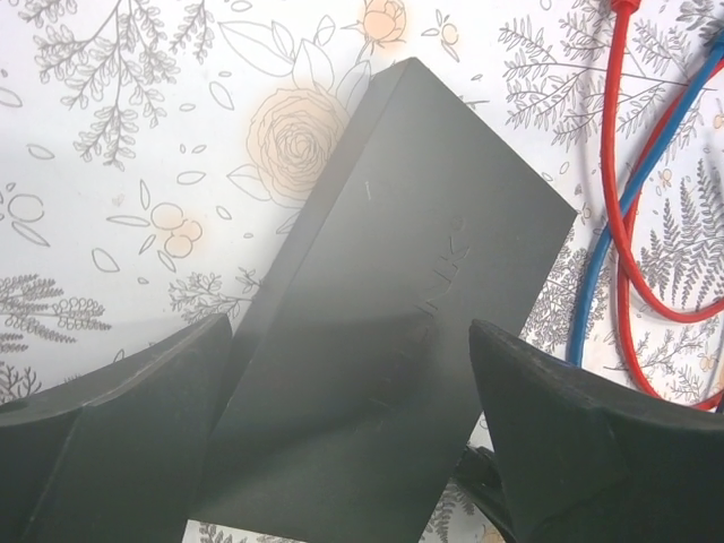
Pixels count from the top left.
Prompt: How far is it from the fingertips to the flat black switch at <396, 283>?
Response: 2.2 centimeters

